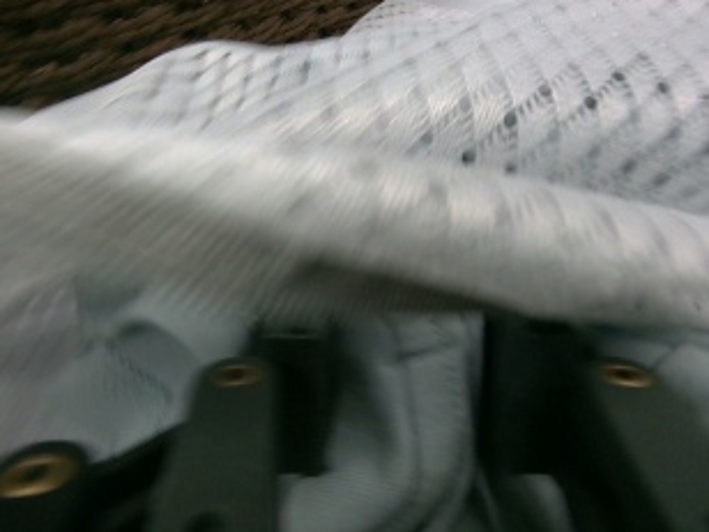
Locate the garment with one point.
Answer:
(102, 376)

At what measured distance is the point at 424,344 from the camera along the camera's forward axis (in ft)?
0.285

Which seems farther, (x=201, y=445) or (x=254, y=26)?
(x=254, y=26)

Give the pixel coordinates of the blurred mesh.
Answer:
(618, 114)

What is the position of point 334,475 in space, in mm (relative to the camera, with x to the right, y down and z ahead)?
(-3, 35, 84)

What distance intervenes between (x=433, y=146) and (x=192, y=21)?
0.423 feet

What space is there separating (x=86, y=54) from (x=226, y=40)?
57 mm

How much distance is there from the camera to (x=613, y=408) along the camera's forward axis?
6.5cm

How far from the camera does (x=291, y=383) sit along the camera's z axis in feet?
0.262

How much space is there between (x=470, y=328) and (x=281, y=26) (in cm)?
17.8

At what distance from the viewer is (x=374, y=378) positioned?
8.7 centimetres

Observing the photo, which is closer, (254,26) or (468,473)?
(468,473)

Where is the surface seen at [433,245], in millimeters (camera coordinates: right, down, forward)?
(12, -3, 76)

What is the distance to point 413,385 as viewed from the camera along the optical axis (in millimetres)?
86

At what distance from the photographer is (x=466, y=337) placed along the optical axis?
8.6 cm

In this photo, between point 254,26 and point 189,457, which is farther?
point 254,26

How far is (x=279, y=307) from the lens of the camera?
0.083m

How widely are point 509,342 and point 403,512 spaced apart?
32mm

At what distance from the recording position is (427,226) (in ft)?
0.249
